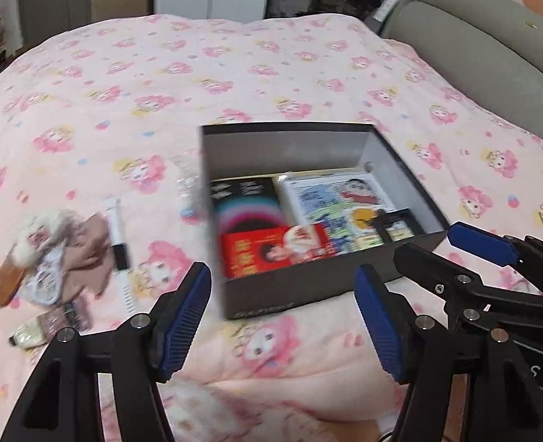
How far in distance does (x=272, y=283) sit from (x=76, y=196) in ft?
1.092

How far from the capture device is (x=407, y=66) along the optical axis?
2.396ft

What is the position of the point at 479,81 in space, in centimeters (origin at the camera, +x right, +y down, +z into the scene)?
(75.2, -48.4, 67.5)

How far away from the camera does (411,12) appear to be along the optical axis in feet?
3.007

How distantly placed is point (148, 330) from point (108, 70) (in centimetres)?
80.6

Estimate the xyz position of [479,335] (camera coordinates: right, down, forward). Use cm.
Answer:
(6.8, 4.0, 6.6)

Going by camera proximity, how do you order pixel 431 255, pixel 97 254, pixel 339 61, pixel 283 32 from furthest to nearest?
pixel 283 32 > pixel 339 61 > pixel 97 254 > pixel 431 255

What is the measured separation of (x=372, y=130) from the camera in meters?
0.431

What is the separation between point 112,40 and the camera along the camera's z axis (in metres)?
0.702

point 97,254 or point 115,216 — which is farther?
point 115,216

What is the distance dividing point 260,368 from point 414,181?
321 millimetres

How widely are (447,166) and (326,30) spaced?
2.570 feet

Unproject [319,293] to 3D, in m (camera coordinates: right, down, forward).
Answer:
(0.055, 0.085, 0.307)

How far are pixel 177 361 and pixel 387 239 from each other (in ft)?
1.114

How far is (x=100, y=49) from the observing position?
2.145 ft

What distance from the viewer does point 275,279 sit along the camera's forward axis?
9.85 inches

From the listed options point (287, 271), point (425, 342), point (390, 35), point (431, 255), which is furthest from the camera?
point (390, 35)

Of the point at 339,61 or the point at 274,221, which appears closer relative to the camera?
the point at 274,221

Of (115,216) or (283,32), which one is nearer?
(115,216)

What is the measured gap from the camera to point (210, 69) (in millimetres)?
640

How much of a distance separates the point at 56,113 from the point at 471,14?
4.725ft

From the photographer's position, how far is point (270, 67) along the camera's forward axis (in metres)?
0.701

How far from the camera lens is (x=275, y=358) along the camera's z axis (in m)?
0.274
